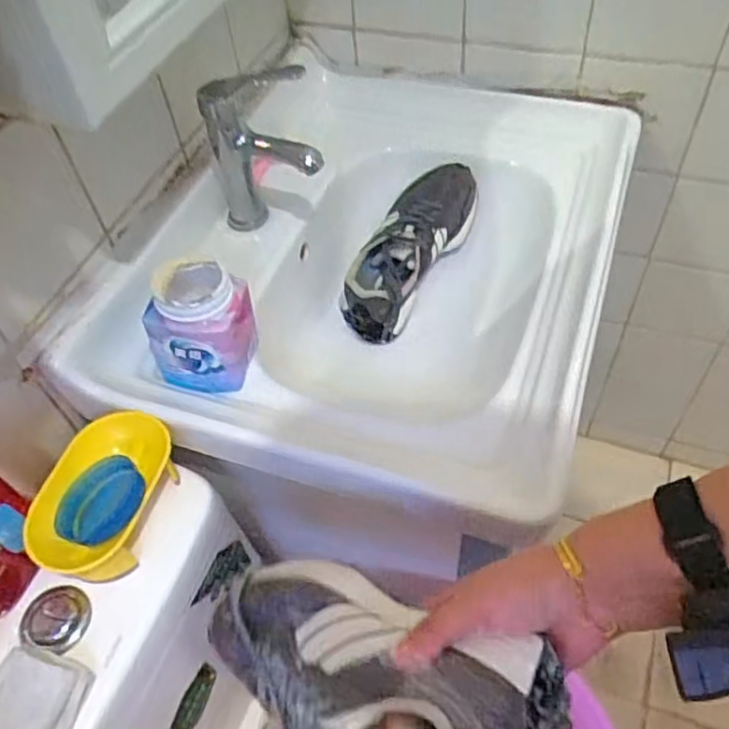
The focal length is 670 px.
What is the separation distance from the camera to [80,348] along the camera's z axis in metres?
0.656

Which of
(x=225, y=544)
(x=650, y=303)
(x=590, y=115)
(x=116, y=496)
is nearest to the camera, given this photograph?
(x=116, y=496)

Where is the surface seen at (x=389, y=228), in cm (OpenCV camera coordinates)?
(3.3, -17.7, 86.6)

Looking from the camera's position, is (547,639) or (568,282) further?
(568,282)

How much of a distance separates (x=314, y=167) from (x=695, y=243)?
2.161ft

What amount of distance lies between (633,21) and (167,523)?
762 millimetres

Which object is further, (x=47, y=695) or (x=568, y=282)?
(x=568, y=282)

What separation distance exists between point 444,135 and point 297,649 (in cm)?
76.6

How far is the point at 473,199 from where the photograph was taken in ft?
3.018

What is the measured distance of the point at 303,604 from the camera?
17.39 inches

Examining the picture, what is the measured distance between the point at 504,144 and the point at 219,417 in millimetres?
599

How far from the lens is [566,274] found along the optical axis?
71.8 cm

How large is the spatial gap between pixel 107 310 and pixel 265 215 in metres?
0.242

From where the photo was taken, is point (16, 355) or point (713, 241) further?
point (713, 241)

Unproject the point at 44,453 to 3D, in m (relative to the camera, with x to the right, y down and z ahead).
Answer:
(-0.328, 0.091, 0.683)

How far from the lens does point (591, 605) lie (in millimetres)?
380

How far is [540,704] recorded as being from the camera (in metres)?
0.367

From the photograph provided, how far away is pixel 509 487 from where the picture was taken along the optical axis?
0.584 meters

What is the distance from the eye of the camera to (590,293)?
0.692 m

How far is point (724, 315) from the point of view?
1.191 m

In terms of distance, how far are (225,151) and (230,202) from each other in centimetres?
6.8

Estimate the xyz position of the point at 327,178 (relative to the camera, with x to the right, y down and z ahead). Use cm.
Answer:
(-5.4, -26.9, 96.0)

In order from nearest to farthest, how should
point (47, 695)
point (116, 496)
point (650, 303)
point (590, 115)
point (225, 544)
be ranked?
point (47, 695) → point (116, 496) → point (225, 544) → point (590, 115) → point (650, 303)
